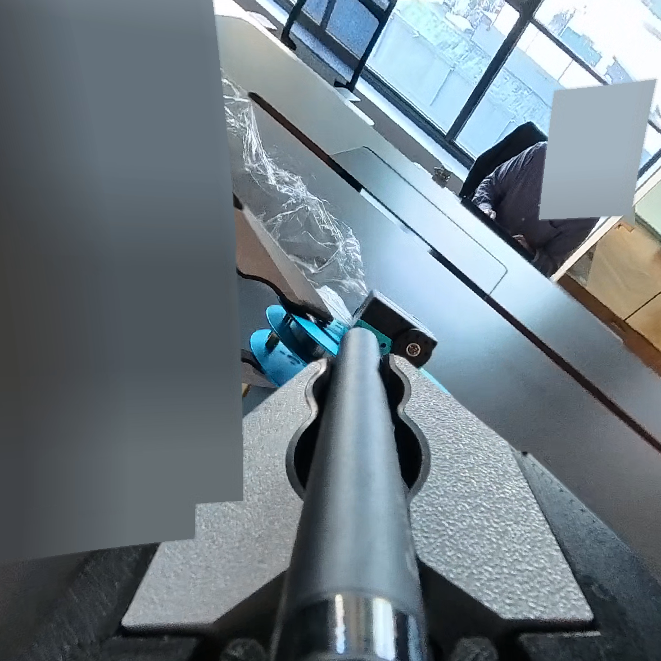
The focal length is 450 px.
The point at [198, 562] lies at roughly 3 inches from the camera.
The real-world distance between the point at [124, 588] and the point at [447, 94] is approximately 152 inches.
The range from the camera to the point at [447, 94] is 136 inches.
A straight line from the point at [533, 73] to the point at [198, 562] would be 146 inches long.
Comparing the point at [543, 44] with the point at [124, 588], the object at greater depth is the point at [543, 44].
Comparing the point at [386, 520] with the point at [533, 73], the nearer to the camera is the point at [386, 520].
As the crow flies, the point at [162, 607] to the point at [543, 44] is 146 inches.
